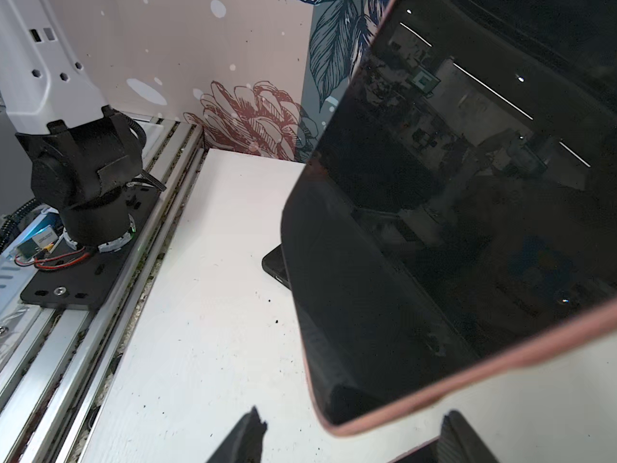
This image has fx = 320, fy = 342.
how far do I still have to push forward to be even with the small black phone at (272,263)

~311mm

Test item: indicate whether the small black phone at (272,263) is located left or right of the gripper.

left

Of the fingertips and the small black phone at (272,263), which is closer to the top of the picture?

the small black phone at (272,263)

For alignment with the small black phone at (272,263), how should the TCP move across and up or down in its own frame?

left by 102mm and down by 130mm

